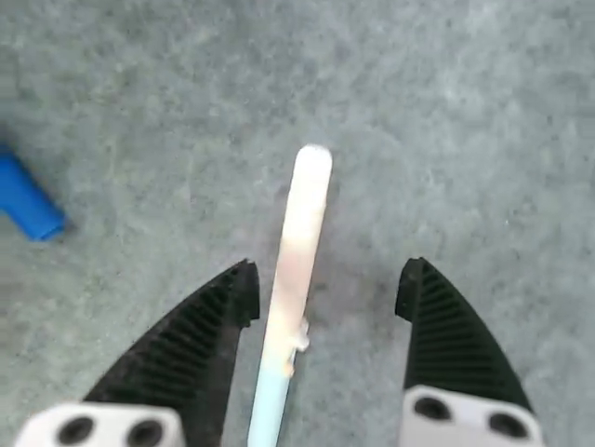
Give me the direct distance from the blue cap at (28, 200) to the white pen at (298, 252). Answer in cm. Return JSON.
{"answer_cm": 8.3}
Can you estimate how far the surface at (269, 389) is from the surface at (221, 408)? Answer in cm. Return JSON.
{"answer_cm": 6.7}
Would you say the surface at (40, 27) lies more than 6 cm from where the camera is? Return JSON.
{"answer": true}
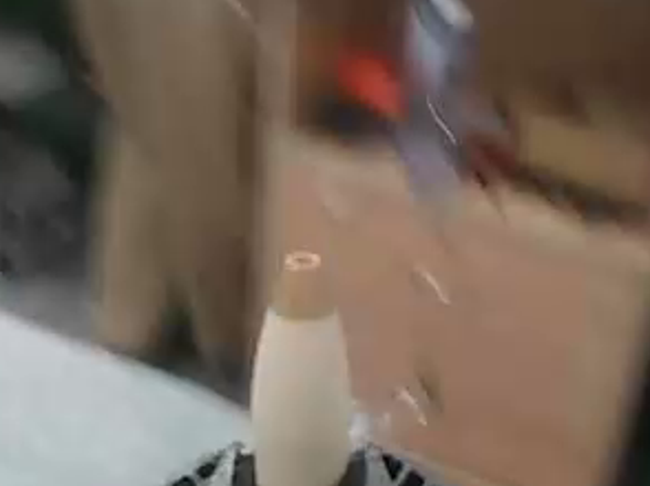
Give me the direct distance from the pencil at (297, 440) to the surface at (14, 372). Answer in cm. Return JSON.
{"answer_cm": 51.7}
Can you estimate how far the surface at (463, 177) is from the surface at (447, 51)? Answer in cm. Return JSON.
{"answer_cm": 14.6}
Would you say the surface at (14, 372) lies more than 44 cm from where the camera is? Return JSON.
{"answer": true}
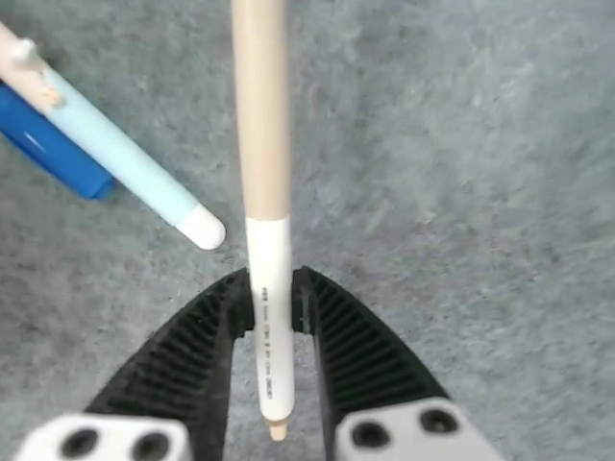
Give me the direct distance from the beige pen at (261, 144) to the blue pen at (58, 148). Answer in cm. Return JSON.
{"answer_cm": 6.8}
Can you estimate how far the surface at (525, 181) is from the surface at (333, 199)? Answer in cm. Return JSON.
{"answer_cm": 6.3}
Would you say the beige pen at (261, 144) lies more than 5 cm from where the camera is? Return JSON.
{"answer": true}
